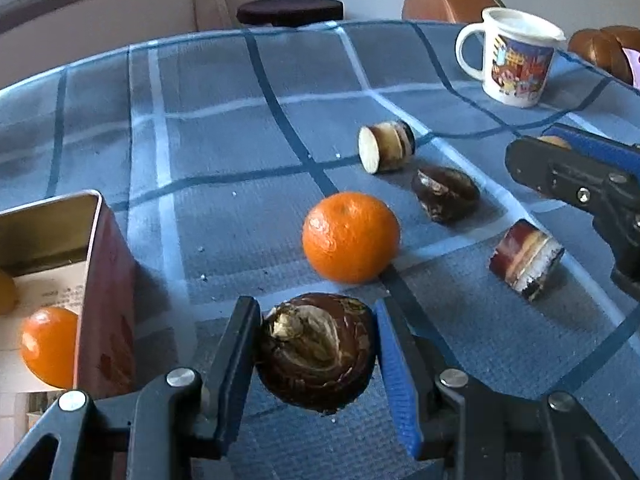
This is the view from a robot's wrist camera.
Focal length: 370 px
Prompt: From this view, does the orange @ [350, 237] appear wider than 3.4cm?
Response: yes

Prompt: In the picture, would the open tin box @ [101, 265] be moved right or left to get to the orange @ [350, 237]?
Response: right

